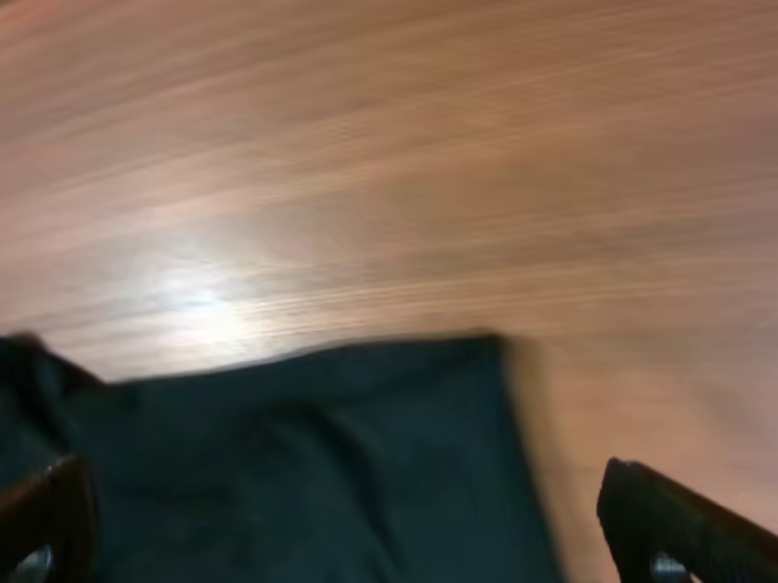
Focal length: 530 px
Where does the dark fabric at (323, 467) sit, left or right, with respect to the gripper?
left
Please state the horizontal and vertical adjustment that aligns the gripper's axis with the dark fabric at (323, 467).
19 millimeters left, 123 millimeters down
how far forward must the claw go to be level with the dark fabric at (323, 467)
135 millimeters
